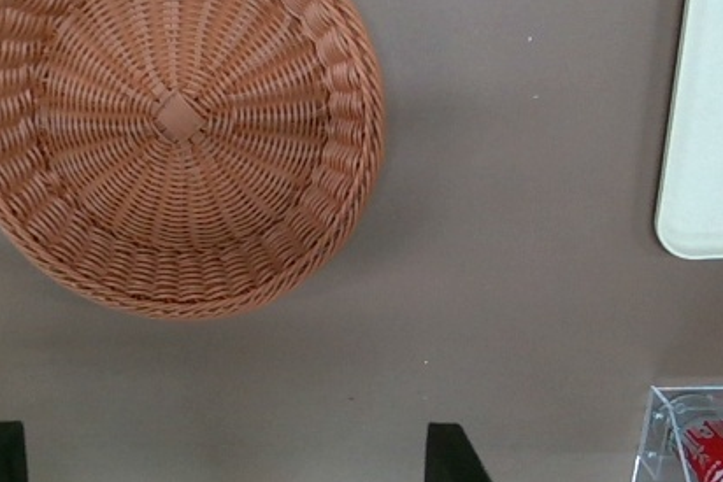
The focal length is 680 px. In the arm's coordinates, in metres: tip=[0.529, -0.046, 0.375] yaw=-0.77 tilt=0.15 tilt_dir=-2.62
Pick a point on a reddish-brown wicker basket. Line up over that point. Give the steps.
Reddish-brown wicker basket: pixel (169, 85)
Where the gripper would land: (282, 137)
Error right in the image: about -0.082 m
Error up in the image: about 0.040 m
Image right, in the arm's axes = (cos(yaw), sin(yaw)) = (cos(-0.77), sin(-0.77)) = (0.718, -0.696)
Image up, in the arm's axes = (-sin(yaw), cos(yaw)) = (0.696, 0.718)
Move = error right * image right + error up * image up = -0.082 * (0.718, -0.696) + 0.040 * (0.696, 0.718) = (-0.031, 0.086) m
New position = tip + move = (0.529, -0.046) + (-0.031, 0.086) = (0.498, 0.040) m
Distance to move = sqrt((-0.031)^2 + 0.086^2) = 0.091 m
Lined up before moving (within 0.02 m)? 0.091 >= 0.02, so no
